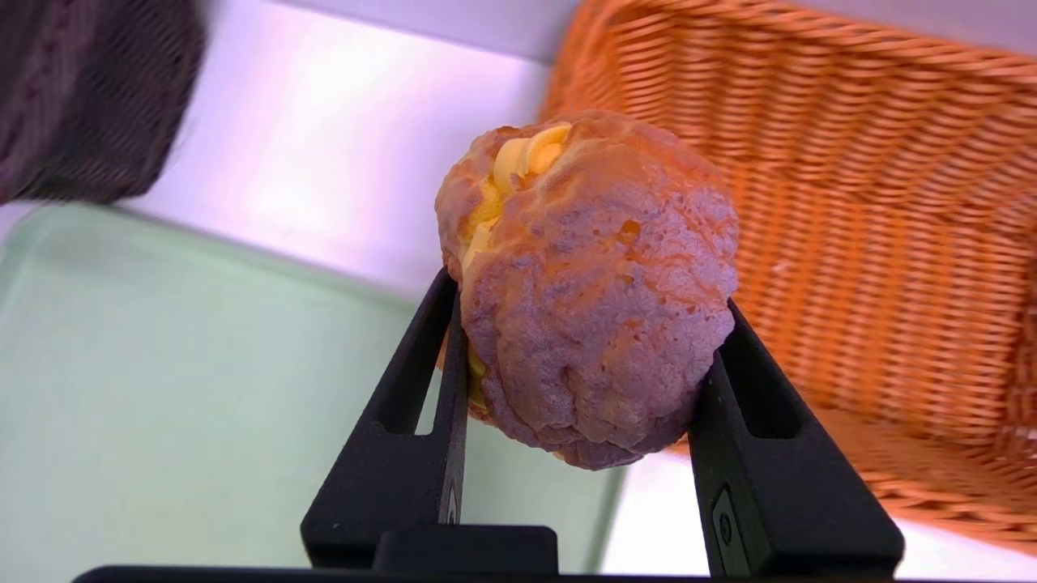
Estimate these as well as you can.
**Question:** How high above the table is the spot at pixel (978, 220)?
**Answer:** 0.8 inches.

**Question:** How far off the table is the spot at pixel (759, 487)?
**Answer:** 8.5 inches.

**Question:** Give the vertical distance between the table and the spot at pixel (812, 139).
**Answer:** 1.6 inches.

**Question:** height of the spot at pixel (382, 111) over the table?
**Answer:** 0.0 inches.

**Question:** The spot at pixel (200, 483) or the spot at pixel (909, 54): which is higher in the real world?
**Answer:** The spot at pixel (909, 54).

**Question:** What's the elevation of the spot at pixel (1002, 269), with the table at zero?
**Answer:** 0.7 inches.

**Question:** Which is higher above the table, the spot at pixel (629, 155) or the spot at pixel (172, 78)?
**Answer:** The spot at pixel (629, 155).

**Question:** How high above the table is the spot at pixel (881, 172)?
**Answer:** 1.3 inches.

